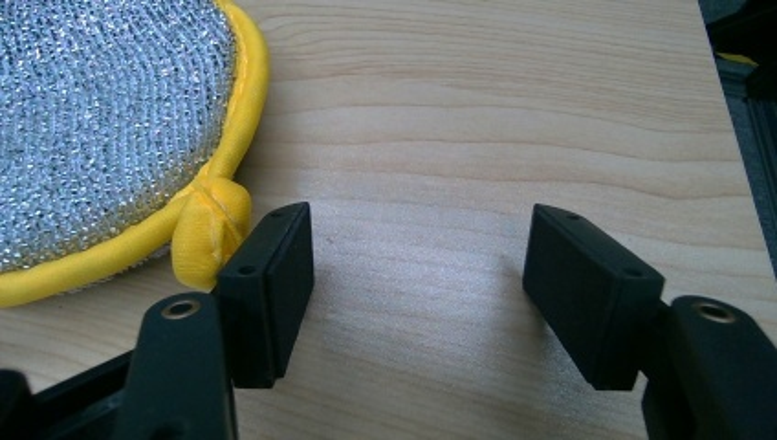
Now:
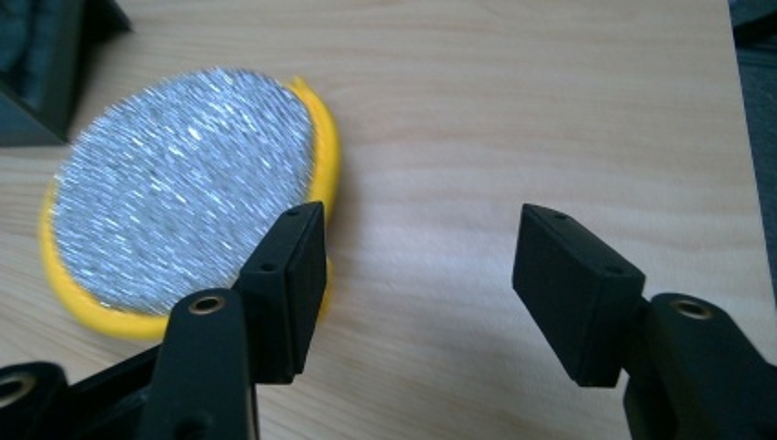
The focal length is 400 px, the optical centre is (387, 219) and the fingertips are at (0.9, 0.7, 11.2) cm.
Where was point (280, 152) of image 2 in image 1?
[185, 55]
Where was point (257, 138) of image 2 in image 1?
[152, 39]
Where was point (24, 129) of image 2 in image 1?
out of view
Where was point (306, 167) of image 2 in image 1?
[221, 78]
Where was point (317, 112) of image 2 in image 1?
[241, 25]
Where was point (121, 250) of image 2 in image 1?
out of view
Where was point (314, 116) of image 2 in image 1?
[236, 27]
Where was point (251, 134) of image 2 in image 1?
[145, 36]
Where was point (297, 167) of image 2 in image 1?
[208, 77]
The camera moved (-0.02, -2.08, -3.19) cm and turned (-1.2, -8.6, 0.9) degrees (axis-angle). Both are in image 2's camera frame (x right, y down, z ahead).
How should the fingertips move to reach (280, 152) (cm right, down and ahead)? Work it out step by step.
Match in image 1: (185, 55)
Lens distortion: small
Without the rotation = (185, 55) rotated by (1.2, 8.6, -0.9) degrees = (252, 58)
Parallax in y = 58 − 152 = -94 px
Pixels from centre = 58 − 219 = -161 px
Depth = (focal length × move down − pixels from centre × move ahead) ÷ parallax = (400 × (-2.08) − (-161) × (-3.19)) ÷ (-94) = (-832 − 513.59) ÷ (-94) = -1345.59 ÷ (-94) = 14.3 cm
Right of the camera = (x − centre x) × depth ÷ focal length = (280 − 387) × 14.3 ÷ 400 = -3.8 cm
Down from the camera = (y − centre y) × depth ÷ focal length = (152 − 219) × 14.3 ÷ 400 = -2.4 cm
From the fingertips = (right, down, depth) − fingertips = (-3.8, -2.4, 14.3) − (0.9, 0.7, 11.2) = (-4.7, -3.1, 3.1) cm
Is that point where the fingertips would close? no
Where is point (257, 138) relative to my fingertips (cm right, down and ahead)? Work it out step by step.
Match in image 1: (152, 39)
Lens distortion: small
Without the rotation = (152, 39) rotated by (1.2, 8.6, -0.9) degrees = (222, 45)
Parallax in y = 45 − 138 = -93 px
Pixels from centre = 45 − 219 = -174 px
Depth = (focal length × move down − pixels from centre × move ahead) ÷ parallax = (400 × (-2.08) − (-174) × (-3.19)) ÷ (-93) = (-832 − 555.06) ÷ (-93) = -1387.06 ÷ (-93) = 14.9 cm
Right of the camera = (x − centre x) × depth ÷ focal length = (257 − 387) × 14.9 ÷ 400 = -4.8 cm
Down from the camera = (y − centre y) × depth ÷ focal length = (138 − 219) × 14.9 ÷ 400 = -3.0 cm
From the fingertips = (right, down, depth) − fingertips = (-4.8, -3.0, 14.9) − (0.9, 0.7, 11.2) = (-5.7, -3.7, 3.7) cm
Is that point where the fingertips would close? no
